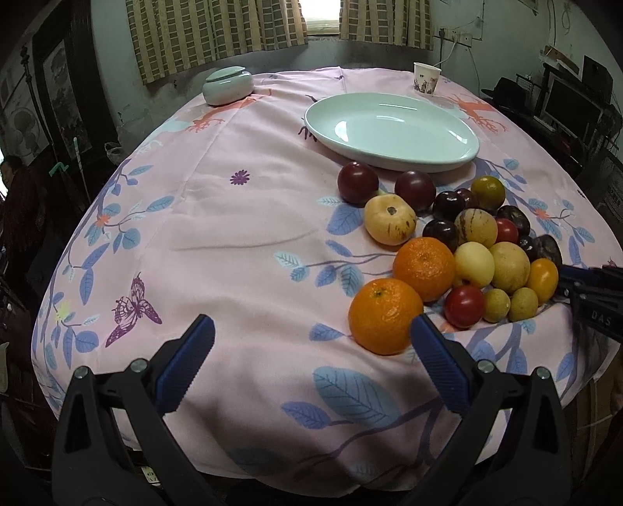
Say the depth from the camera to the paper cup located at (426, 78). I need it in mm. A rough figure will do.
around 425 millimetres
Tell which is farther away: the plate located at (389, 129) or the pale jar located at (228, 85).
the pale jar
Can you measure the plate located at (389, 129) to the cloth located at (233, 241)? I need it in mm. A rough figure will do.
around 285 millimetres
